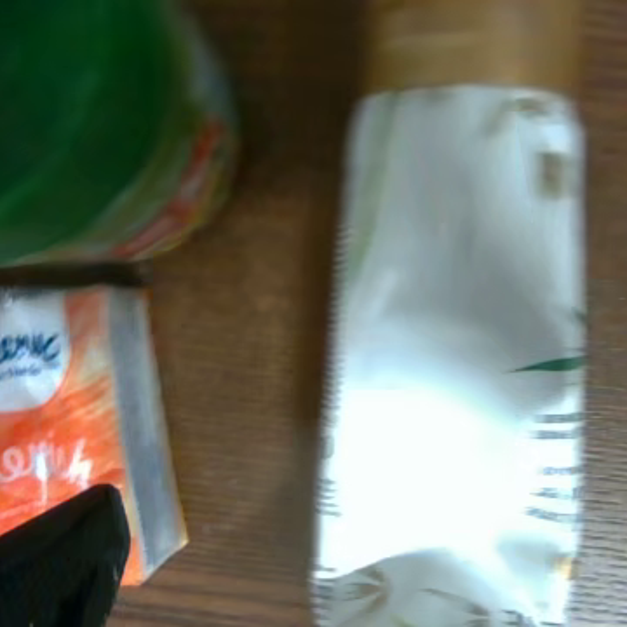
TCP delta to the green-lidded jar (centimeters)	left: 5.1 / up: 6.1 / forward: 1.2
